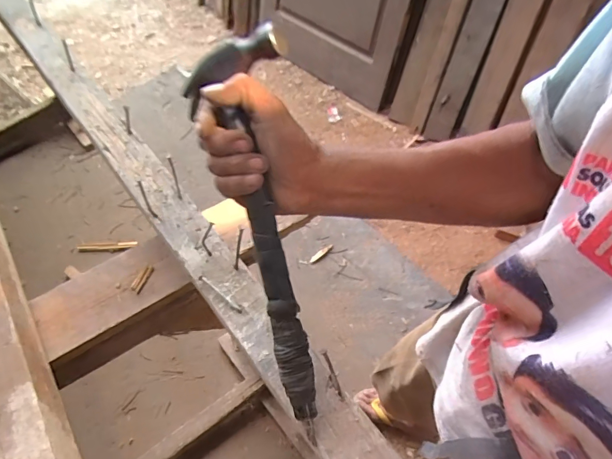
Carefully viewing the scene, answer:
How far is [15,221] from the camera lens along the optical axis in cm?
150.3

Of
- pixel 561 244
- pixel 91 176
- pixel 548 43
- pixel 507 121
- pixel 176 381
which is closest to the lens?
pixel 561 244

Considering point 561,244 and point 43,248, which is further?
point 43,248

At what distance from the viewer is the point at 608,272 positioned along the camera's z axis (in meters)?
0.226

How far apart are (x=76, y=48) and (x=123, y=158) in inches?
89.21

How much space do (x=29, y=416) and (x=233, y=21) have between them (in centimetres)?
203.9

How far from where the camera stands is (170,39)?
2.311 m

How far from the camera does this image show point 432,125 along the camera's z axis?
5.386 feet

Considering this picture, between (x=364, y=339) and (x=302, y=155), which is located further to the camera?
(x=364, y=339)

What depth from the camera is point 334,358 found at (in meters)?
1.233

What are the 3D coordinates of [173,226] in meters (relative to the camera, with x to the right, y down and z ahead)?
(-0.163, -0.002, 0.494)

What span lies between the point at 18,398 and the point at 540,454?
20.01 inches

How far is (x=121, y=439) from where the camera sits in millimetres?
1058

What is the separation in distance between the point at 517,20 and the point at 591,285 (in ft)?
4.419

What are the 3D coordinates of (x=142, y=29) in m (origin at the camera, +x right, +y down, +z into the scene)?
(-0.931, -1.117, 2.389)

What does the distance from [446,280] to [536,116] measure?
1.115 m

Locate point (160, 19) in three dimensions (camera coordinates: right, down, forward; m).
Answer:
(-0.838, -1.185, 2.423)

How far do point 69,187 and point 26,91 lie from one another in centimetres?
81.0

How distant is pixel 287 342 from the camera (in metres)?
0.343

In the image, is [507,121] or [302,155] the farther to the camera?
[507,121]

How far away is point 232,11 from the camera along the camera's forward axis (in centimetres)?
200.4

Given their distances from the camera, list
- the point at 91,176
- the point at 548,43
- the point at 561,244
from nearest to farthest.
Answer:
1. the point at 561,244
2. the point at 548,43
3. the point at 91,176

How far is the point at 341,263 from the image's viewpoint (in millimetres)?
1450
